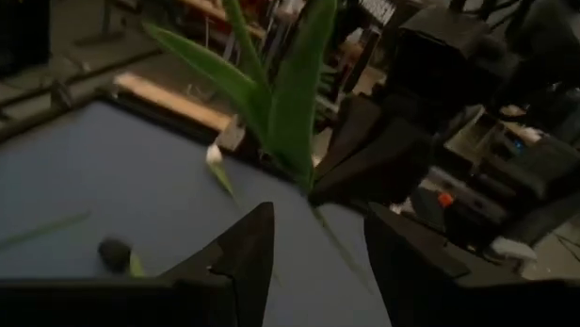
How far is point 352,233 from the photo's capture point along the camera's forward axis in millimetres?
694

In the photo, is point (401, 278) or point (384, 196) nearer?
point (401, 278)

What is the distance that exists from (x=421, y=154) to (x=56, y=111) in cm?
69.0

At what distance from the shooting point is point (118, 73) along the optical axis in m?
2.621

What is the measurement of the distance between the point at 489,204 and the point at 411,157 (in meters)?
0.063

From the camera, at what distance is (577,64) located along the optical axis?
19.4 cm

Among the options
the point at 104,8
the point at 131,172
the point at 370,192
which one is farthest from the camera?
the point at 104,8

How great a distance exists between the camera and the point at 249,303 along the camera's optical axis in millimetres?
70

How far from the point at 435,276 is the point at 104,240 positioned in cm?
45.1

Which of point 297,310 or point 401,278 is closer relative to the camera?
point 401,278

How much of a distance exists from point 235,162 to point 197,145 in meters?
0.098

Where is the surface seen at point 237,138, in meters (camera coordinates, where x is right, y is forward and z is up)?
(-0.132, 0.776, 0.062)

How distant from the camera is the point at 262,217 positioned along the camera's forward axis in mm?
92

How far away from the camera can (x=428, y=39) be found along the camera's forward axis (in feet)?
0.598

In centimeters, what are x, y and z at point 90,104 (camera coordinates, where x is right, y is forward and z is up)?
(-44.1, 67.8, 13.1)

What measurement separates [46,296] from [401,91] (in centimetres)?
21.6

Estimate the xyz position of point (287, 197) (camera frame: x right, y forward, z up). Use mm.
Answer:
(-5, 703, -78)

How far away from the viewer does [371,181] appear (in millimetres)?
185

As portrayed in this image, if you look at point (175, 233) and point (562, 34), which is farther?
point (175, 233)

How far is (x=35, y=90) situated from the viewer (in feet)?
6.568

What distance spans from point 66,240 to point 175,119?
15.69 inches

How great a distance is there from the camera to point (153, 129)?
27.53 inches

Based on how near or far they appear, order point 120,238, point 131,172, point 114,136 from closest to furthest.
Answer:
point 120,238 < point 131,172 < point 114,136
